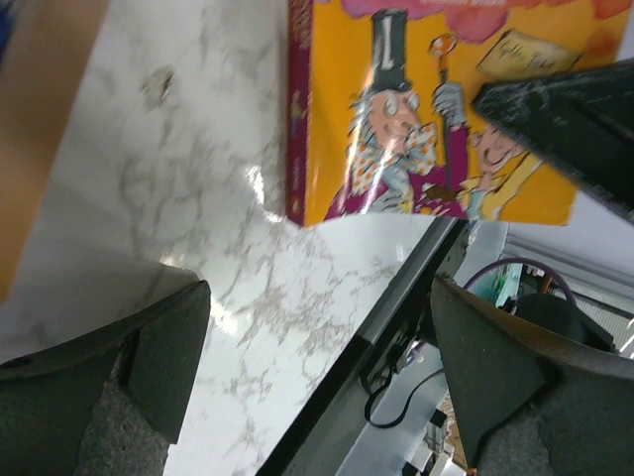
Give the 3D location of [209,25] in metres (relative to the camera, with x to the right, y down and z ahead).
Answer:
(-0.034, -0.064, 0.114)

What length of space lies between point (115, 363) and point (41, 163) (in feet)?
0.169

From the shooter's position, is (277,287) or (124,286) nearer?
(124,286)

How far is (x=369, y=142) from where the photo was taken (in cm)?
16.7

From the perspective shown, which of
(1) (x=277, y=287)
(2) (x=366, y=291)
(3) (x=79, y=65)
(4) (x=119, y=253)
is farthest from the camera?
(2) (x=366, y=291)

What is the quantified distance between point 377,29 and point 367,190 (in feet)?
0.218

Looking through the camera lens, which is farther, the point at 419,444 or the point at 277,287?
the point at 419,444

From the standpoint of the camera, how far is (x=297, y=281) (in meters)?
0.205

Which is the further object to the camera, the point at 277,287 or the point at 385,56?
the point at 277,287

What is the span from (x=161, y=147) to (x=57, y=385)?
0.074 metres

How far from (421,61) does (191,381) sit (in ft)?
0.486

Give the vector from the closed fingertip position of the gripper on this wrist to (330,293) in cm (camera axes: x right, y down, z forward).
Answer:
(0.6, 1.4, 9.0)

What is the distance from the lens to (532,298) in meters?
0.330

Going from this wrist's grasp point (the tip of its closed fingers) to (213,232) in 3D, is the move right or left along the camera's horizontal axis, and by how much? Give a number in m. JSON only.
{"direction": "left", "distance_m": 0.039}

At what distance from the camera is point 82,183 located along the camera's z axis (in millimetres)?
103

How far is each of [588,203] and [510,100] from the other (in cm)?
49.7

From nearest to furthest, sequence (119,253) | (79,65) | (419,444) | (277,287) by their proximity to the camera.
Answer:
1. (79,65)
2. (119,253)
3. (277,287)
4. (419,444)

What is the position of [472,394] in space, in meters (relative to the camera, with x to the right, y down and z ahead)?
(0.041, 0.043, 0.107)

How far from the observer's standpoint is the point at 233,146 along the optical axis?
13.8 cm

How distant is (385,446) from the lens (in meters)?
0.520

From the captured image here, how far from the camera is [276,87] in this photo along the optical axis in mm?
144

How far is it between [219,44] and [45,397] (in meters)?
0.104

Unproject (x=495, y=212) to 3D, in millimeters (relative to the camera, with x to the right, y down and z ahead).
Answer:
(81, -13, 181)

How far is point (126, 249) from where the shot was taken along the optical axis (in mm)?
120

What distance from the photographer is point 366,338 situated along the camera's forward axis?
0.327m

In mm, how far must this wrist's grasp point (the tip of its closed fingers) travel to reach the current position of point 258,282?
41

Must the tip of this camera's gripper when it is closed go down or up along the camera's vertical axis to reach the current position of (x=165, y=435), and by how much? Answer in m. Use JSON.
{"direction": "down", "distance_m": 0.036}
